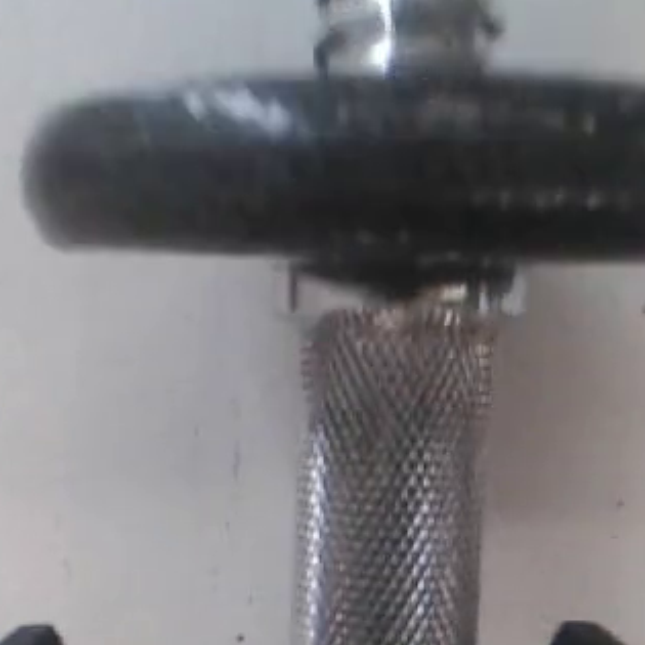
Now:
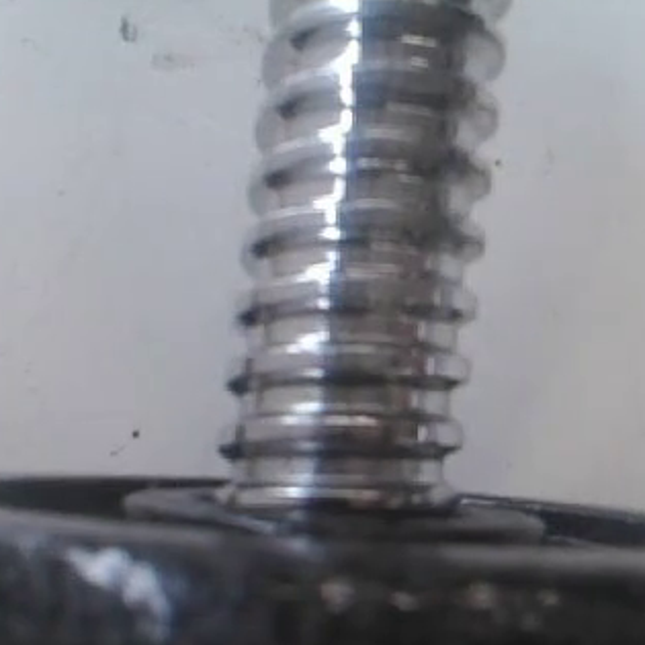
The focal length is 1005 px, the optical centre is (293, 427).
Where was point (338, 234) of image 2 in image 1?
out of view
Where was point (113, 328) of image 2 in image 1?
[163, 29]
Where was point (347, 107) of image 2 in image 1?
out of view
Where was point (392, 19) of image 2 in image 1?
out of view
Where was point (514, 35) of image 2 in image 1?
out of view
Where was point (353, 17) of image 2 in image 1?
out of view
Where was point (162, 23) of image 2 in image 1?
out of view
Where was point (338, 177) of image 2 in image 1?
out of view
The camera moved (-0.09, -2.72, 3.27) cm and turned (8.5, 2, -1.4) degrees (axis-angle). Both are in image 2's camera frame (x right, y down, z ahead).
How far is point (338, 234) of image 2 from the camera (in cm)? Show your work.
In image 1: out of view, so can't triangulate
Estimated depth ~ 8.8 cm
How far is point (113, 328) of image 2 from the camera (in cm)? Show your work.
In image 1: (163, 29)
Lens distortion: small
Corrected for the turn = (163, 29) rotated by (-8.5, -2, 1.4) degrees = (142, 188)
Shift in y = 188 - 328 = -140 px
Pixels from centre = 188 - 427 = -239 px
Depth = (focal length * move down - pixels from centre * move ahead) / shift = (1005 * (-2.72) - (-239) * 3.27) / (-140) = (-2733.6 - (-781.53)) / (-140) = -1952.07 / (-140) = 13.9 cm
